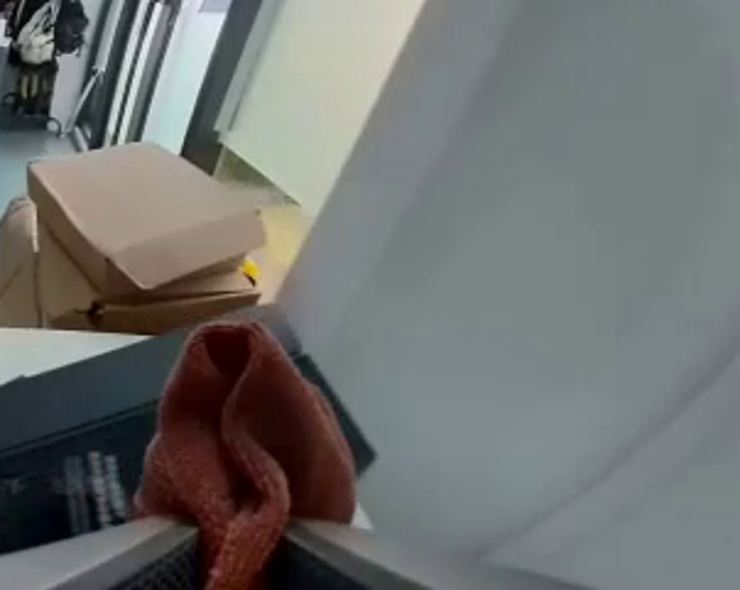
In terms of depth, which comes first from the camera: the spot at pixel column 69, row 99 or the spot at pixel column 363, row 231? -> the spot at pixel column 363, row 231
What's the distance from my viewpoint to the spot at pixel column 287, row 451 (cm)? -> roughly 10.0 centimetres
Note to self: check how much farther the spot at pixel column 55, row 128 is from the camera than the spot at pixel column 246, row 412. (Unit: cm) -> roughly 194.2 centimetres
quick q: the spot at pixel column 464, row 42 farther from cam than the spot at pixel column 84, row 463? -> yes
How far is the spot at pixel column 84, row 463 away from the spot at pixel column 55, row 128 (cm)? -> roughly 324.5 centimetres
